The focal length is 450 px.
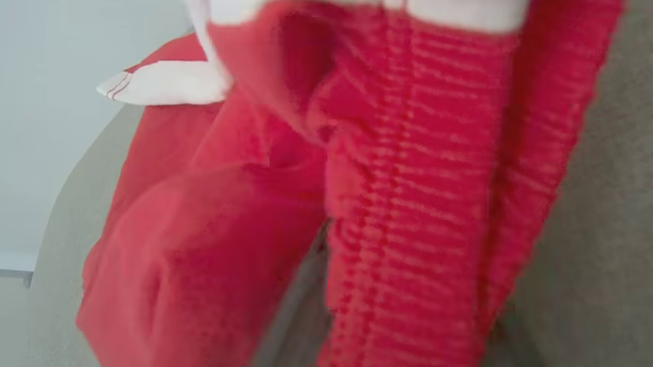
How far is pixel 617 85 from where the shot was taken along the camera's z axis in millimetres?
79

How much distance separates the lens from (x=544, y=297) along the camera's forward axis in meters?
0.08

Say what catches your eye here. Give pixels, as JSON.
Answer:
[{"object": "red ribbed waistband", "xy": [396, 222]}]

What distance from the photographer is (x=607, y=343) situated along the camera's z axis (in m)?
0.07

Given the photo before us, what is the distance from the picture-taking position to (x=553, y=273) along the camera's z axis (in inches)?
3.28

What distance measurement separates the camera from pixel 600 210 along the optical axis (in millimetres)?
77
